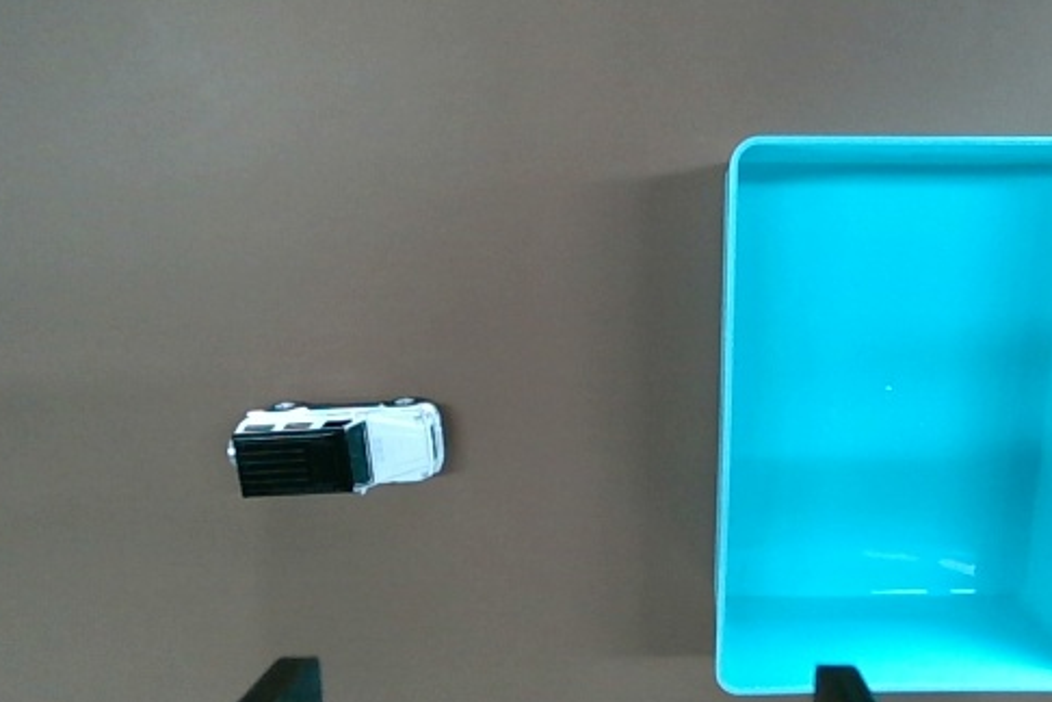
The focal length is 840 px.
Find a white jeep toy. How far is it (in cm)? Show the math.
Position in the image: (291, 447)
Endpoints: (228, 450), (442, 443)
Span in the image = √((442 − 228)² + (450 − 443)²) = 214 px
Actual span ≈ 12.9 cm
Distance from the camera = focal length × actual span / span in the image = 840 × 12.9 / 214 = 50.6 cm
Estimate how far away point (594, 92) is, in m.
0.52
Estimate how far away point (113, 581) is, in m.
0.59
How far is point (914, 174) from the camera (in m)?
0.53
